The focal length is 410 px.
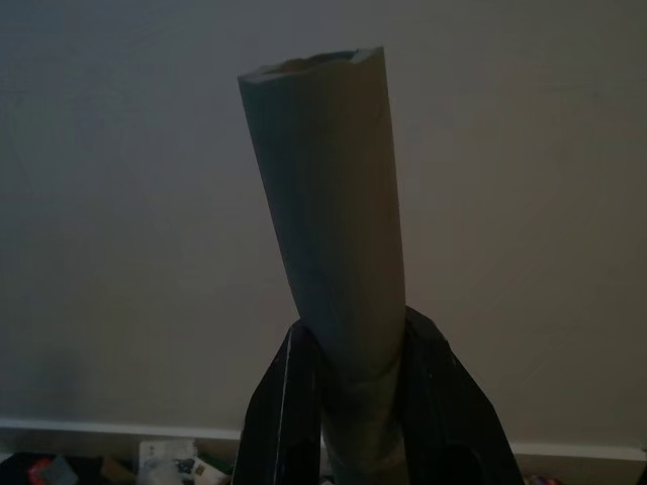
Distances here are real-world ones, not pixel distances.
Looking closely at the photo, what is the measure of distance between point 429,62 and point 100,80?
1.087 feet

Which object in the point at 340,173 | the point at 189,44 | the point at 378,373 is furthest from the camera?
the point at 189,44

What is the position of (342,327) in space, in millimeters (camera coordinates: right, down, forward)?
(4, 17, 77)

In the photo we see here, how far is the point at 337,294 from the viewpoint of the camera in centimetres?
7.3

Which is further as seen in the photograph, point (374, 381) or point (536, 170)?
point (536, 170)

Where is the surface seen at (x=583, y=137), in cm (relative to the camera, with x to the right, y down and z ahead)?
(25.4, -9.7, 39.3)

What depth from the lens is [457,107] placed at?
0.393 meters

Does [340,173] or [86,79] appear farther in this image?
[86,79]

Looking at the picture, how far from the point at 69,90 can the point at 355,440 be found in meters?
0.482

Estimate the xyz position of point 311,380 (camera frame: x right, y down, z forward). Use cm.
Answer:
(-0.2, 2.5, 7.3)

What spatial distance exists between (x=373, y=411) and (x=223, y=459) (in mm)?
708

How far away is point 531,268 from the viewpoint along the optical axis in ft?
1.519

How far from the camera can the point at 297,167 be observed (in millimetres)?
63

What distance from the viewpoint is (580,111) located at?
38.3 cm

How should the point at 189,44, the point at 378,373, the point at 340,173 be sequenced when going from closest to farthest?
the point at 340,173, the point at 378,373, the point at 189,44

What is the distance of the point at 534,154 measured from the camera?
15.95 inches

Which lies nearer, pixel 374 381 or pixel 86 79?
pixel 374 381

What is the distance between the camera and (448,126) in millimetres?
402

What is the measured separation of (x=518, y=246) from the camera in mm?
452

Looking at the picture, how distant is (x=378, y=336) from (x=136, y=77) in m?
0.433

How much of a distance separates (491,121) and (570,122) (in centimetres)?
7.3

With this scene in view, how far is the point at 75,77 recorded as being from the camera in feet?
1.395

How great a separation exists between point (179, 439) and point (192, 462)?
0.043 metres
